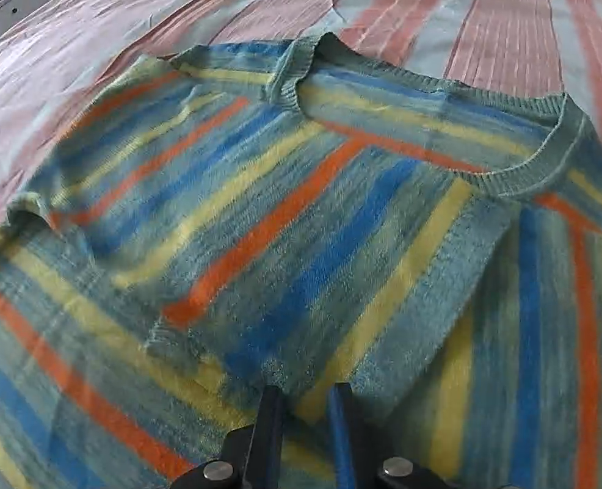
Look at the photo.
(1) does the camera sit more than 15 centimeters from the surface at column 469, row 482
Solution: Nope.
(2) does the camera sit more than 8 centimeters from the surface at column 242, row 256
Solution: Yep.
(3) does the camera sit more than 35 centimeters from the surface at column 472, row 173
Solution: Nope.
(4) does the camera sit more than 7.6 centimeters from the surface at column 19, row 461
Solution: Yep.
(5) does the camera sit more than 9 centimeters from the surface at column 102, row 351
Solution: Yep.
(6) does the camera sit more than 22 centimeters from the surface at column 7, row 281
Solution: Nope.
